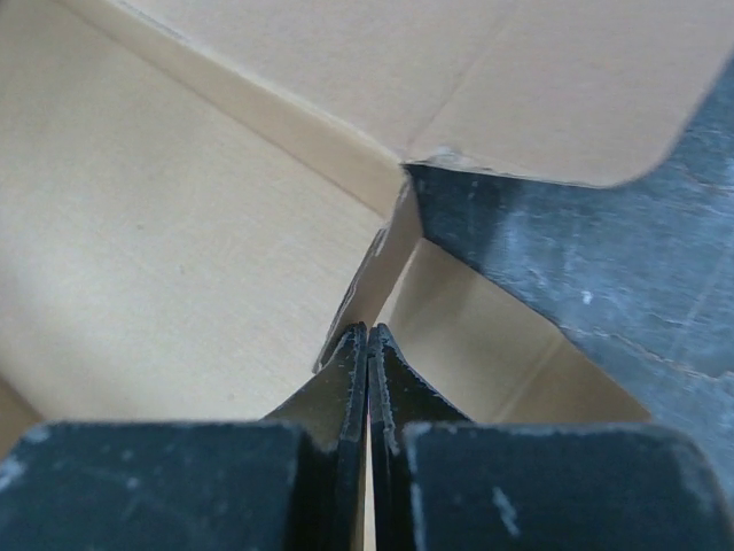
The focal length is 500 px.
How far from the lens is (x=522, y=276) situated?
0.596 feet

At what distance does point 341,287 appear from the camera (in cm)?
20.2

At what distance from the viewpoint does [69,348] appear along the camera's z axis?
9.59 inches

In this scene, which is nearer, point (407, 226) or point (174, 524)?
point (174, 524)

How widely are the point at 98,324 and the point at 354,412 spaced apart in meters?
0.200

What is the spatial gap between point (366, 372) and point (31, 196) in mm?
231

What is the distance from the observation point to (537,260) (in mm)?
180

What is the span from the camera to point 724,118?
0.532 feet

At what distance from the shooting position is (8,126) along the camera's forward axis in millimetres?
253

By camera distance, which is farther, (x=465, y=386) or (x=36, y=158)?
(x=36, y=158)

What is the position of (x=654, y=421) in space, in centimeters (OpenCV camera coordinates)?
(10.0, 5.1, 17.0)

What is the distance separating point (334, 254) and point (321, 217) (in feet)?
0.053

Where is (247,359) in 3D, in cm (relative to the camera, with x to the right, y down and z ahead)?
(-5.2, 3.7, 21.5)

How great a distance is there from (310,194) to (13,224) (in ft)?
0.539

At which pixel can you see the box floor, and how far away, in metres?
(119, 254), 0.234 metres

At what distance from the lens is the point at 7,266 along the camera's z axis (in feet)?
0.835

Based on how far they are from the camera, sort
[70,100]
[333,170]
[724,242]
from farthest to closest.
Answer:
[70,100]
[333,170]
[724,242]

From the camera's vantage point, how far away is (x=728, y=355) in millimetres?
163
